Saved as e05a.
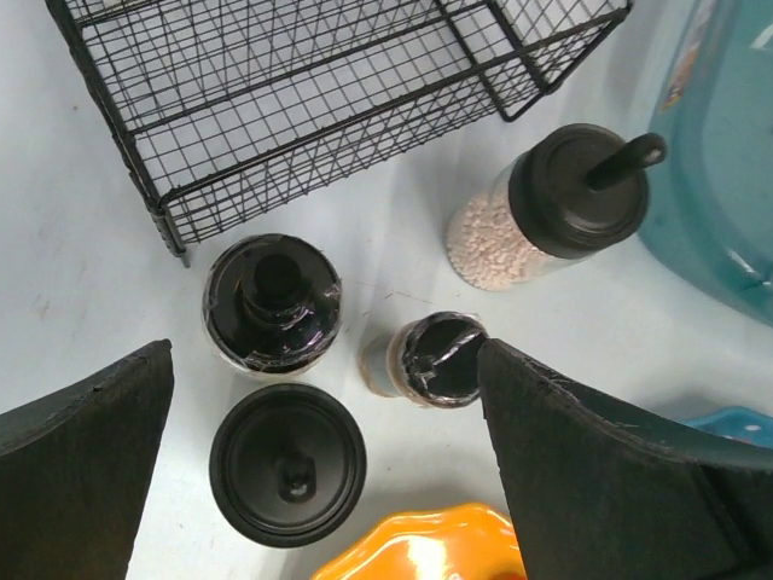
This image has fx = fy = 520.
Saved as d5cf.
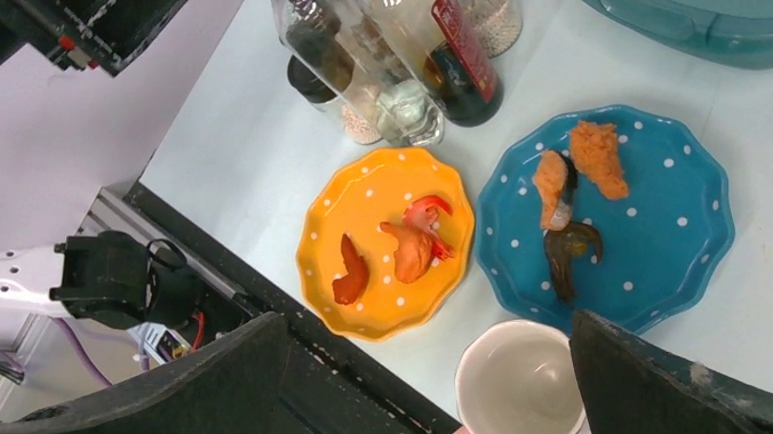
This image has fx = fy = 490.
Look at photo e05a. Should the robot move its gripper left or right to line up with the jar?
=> right
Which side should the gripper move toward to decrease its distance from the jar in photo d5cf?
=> right
